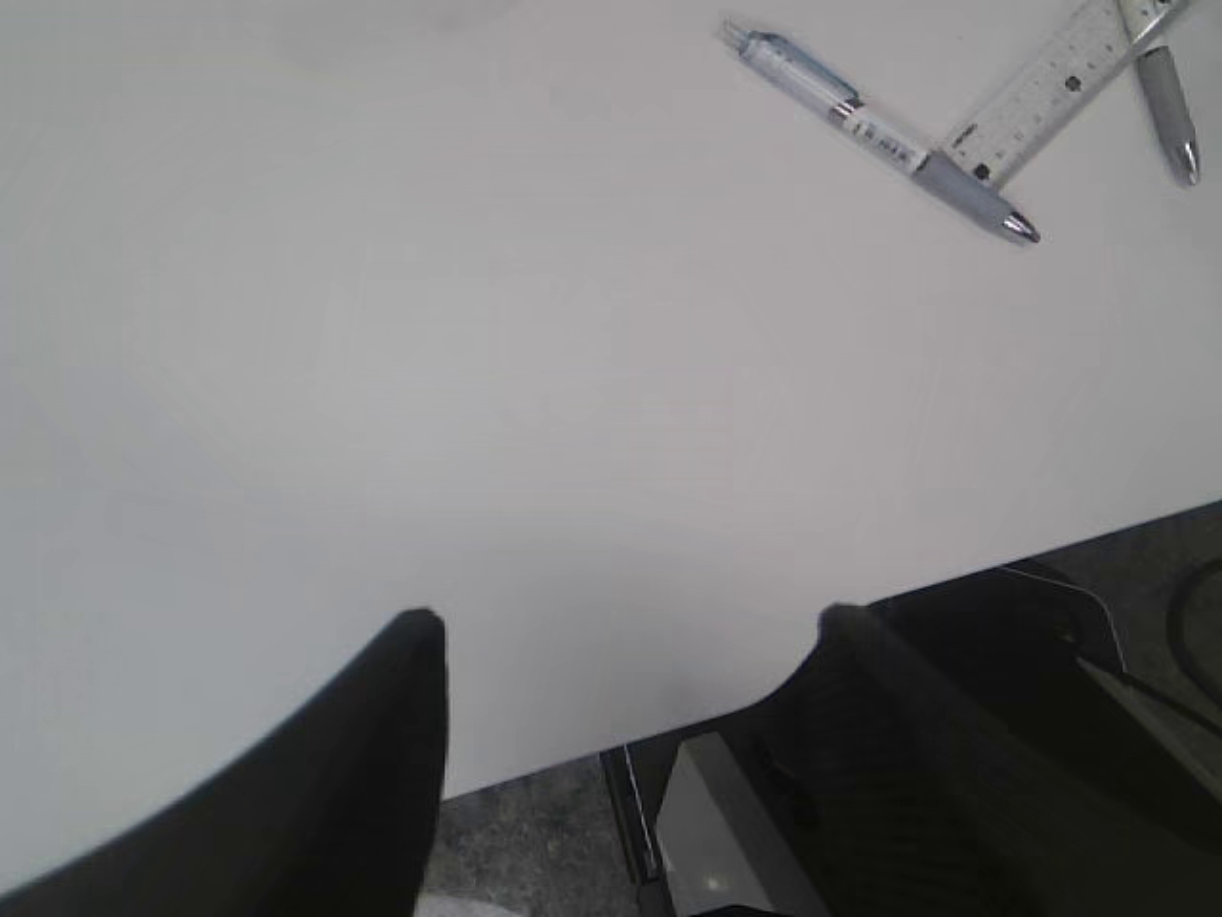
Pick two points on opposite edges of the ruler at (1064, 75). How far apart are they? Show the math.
Physical span ≈ 2.7 cm
Opposite edges: (1040, 50), (1088, 99)
Apparent span = √((1088 - 1040)² + (99 - 50)²) = 69 px
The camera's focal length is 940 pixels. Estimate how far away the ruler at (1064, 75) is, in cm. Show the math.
Distance = focal length × physical span / apparent span = 940 × 2.7 / 69 = 36.8 cm
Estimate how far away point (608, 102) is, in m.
0.369
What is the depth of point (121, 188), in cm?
35.5
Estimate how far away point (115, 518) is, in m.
0.346
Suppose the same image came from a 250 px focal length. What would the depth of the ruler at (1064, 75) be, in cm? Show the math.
Distance = focal length × physical span / apparent span = 250 × 2.7 / 69 = 9.8 cm
